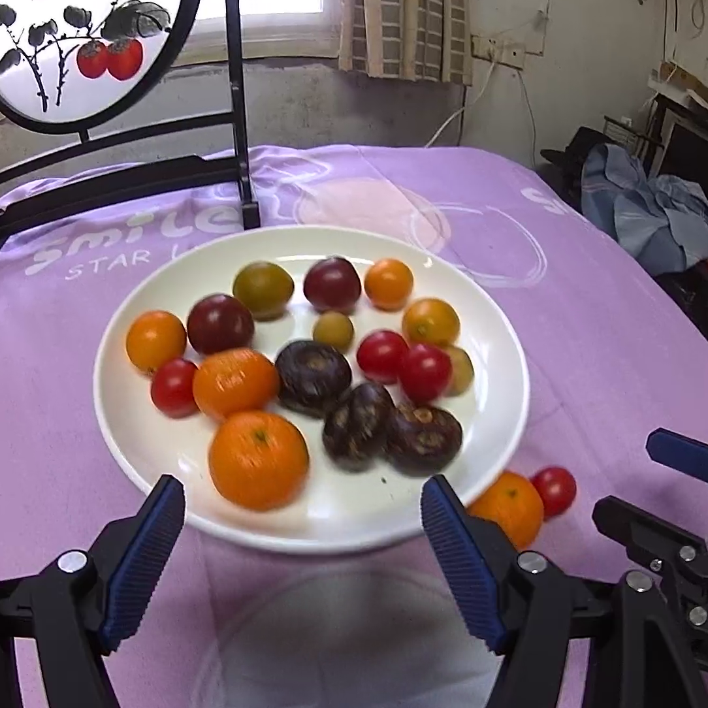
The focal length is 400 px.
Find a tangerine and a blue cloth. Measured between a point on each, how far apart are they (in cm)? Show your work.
Tangerine: pixel (258, 452), depth ≈ 16.5 cm
Blue cloth: pixel (614, 196), depth ≈ 72.6 cm
Gap across the image ≈ 97.5 cm
Depth gap = 72.6 − 16.5 = 56.1 cm
Total distance = √(gap across the image² + depth gap²) = √(97.5² + 56.1²) = 112.5 cm
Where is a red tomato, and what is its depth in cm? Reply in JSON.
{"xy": [556, 485], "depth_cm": 17.2}
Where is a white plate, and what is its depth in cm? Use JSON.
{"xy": [345, 511], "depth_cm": 18.3}
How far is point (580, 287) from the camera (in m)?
0.309
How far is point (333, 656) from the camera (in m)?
0.145
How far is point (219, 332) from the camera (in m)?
0.223
